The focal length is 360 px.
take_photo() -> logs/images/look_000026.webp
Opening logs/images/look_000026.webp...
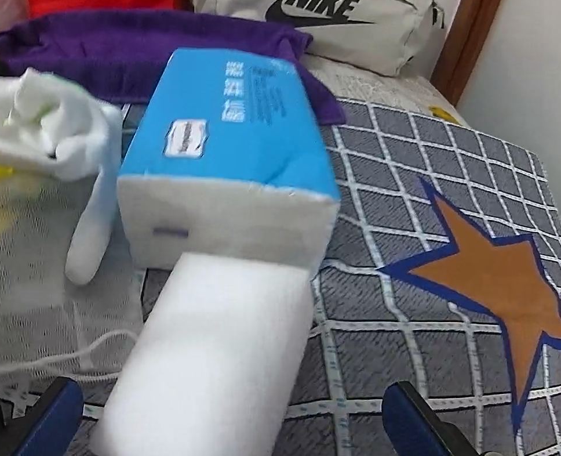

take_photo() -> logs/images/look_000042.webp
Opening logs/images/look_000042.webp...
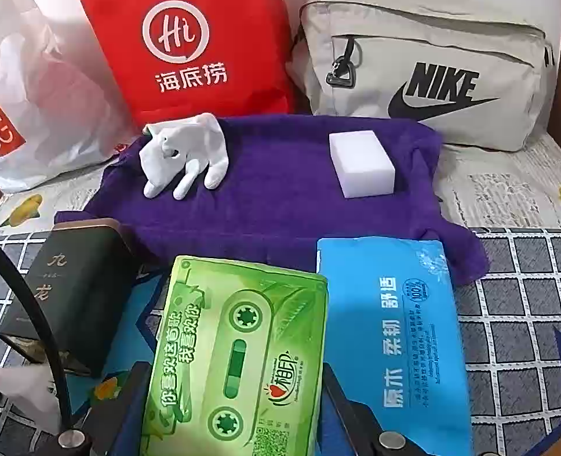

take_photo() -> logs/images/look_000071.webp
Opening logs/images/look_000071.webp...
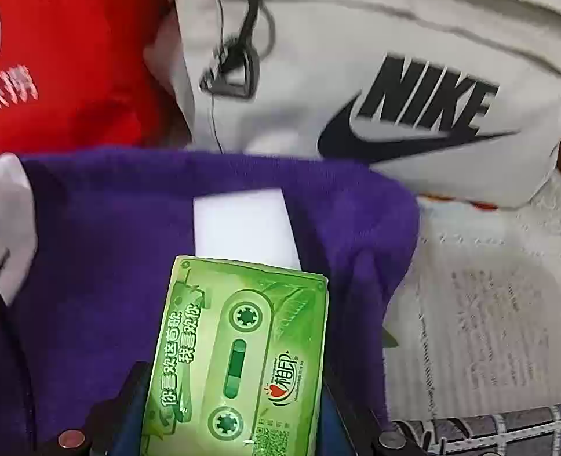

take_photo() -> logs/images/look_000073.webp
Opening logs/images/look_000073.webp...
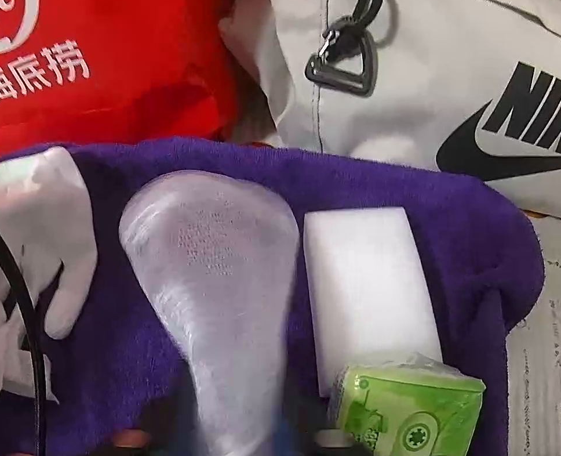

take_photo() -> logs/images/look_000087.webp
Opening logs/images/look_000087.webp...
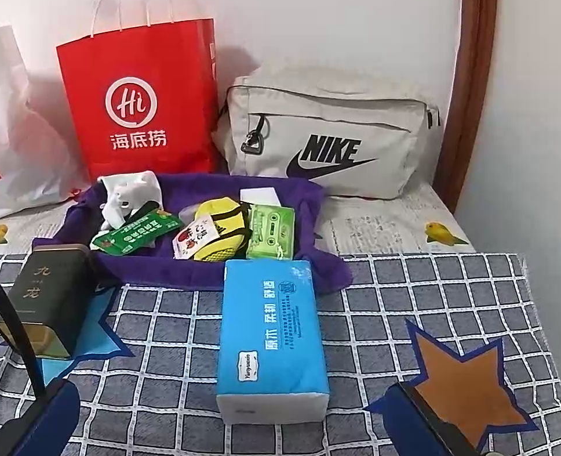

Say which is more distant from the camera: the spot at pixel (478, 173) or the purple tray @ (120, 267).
The spot at pixel (478, 173)
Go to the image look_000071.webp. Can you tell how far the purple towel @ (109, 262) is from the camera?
19.8 centimetres
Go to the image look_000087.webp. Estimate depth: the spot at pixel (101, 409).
26.3 centimetres
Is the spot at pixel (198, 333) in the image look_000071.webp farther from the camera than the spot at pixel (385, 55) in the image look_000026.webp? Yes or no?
No
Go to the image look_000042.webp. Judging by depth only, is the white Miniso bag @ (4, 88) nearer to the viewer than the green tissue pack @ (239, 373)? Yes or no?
No
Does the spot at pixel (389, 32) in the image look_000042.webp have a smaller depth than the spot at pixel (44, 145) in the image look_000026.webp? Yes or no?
No
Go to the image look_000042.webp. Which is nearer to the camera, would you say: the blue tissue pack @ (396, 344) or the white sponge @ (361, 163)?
The blue tissue pack
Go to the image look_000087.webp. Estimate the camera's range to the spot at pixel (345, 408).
28.5 centimetres
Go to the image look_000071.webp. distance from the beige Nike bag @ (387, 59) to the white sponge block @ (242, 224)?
12.5 centimetres
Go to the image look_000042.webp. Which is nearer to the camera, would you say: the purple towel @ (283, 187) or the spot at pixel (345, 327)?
The spot at pixel (345, 327)
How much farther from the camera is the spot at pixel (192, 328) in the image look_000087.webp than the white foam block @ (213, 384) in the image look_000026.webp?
26.5 centimetres
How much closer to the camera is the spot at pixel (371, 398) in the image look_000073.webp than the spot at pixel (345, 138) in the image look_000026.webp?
18.4 centimetres
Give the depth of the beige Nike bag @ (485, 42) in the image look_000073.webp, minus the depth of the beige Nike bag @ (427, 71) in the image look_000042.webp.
-22.3 centimetres
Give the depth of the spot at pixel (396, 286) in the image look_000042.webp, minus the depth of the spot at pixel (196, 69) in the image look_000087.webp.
-27.6 centimetres
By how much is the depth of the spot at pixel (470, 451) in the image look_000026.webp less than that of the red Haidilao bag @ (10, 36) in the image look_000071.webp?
9.4 centimetres
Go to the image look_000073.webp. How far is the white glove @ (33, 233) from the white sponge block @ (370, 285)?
17.5 centimetres
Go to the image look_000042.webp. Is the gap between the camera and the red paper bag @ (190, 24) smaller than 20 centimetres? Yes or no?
No
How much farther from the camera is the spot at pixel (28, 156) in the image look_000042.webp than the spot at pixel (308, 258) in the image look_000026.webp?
24.2 centimetres
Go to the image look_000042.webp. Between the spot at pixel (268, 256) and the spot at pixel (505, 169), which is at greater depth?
The spot at pixel (505, 169)
